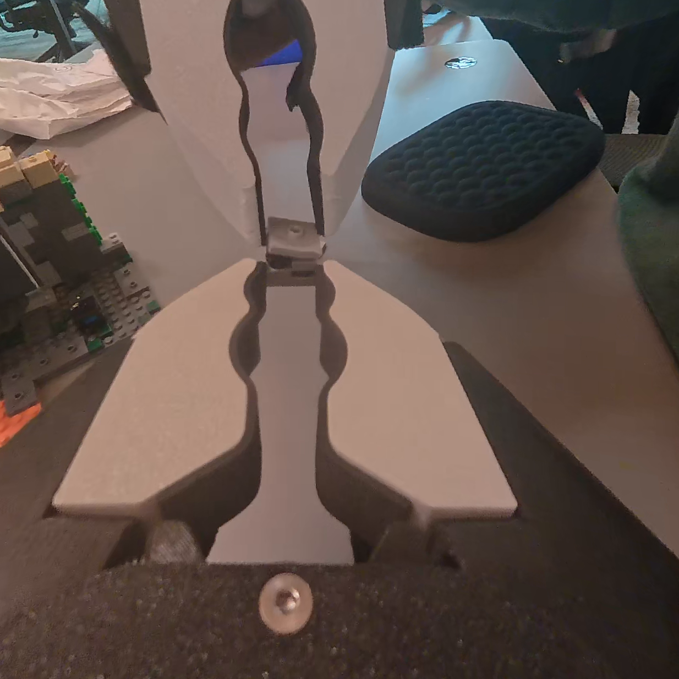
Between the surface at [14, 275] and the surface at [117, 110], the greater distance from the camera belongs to the surface at [117, 110].
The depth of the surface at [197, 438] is 7 cm.
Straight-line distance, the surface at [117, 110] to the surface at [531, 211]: 48 cm.
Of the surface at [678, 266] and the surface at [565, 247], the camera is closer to the surface at [678, 266].
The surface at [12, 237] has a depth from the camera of 25 cm.
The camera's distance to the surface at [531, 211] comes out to 30 cm.
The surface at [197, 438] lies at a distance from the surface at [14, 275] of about 28 cm.
